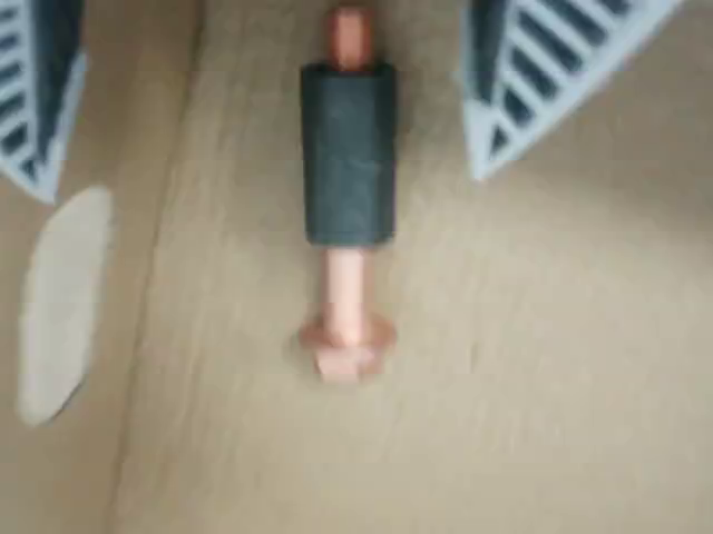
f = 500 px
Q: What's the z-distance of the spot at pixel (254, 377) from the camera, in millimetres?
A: 151
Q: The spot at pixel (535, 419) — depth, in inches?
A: 5.7
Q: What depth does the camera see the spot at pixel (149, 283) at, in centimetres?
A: 15.0
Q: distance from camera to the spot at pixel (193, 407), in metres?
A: 0.154
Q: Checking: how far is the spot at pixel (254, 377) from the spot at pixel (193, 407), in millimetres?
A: 22
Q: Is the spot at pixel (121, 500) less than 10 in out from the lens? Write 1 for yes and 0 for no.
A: 1
